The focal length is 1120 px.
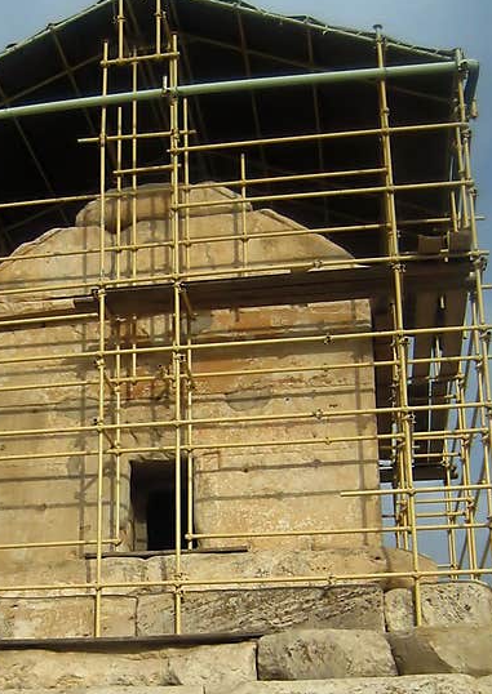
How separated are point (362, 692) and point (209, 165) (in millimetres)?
7058

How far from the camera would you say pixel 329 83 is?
1111 cm

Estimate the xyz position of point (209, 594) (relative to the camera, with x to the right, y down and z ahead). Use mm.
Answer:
(-266, 1888, 8492)

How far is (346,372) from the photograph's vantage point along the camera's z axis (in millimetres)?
9819

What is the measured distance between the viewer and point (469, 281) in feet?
33.5

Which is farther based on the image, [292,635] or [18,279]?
[18,279]

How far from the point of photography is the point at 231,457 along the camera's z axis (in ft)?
31.4

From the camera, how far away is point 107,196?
35.5 ft

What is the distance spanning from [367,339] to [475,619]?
109 inches

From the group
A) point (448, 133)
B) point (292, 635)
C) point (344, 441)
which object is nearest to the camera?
point (292, 635)

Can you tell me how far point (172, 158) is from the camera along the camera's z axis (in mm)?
10456

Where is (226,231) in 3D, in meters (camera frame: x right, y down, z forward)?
(-0.19, -1.05, 10.63)

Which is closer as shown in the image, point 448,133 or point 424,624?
point 424,624

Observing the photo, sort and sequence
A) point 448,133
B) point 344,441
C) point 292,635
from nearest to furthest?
point 292,635
point 344,441
point 448,133

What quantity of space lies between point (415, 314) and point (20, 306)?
3732 mm

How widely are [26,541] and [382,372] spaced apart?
4.13 meters

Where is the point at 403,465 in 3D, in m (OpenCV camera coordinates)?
(1.29, 0.98, 9.38)

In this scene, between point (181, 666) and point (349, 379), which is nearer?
point (181, 666)

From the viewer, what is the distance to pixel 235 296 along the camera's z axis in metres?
10.2

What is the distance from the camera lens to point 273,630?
26.7 ft

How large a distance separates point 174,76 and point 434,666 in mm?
6030

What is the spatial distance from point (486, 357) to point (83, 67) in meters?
5.37

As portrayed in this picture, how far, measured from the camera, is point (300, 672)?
25.4ft
